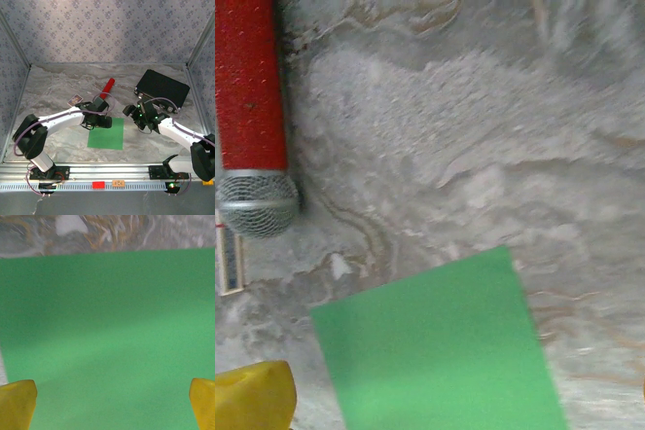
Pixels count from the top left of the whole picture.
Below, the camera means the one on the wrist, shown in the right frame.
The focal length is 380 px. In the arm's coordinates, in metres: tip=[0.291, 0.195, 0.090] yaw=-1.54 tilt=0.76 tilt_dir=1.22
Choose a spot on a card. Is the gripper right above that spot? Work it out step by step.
Card: pixel (221, 256)
Going straight down, the gripper lands at: (595, 296)
Offset right in the image ≈ -0.335 m
Offset up in the image ≈ -0.028 m (measured in the arm's xy plane; from this camera angle, the point appears above the landing spot)
Image right, in the arm's axes = (cos(yaw), sin(yaw)) = (cos(-1.54), sin(-1.54)) = (0.031, -1.000)
Image up, in the arm's axes = (-sin(yaw), cos(yaw)) = (1.000, 0.031)
Move = offset right × image right + offset up × image up = -0.335 × (0.031, -1.000) + (-0.028) × (1.000, 0.031) = (-0.038, 0.334) m
New position = tip + move = (0.291, 0.195) + (-0.038, 0.334) = (0.253, 0.529) m
Distance to move = √((-0.038)² + 0.334²) = 0.336 m
Lined up (within 0.02 m)? 0.336 ≥ 0.02, so no
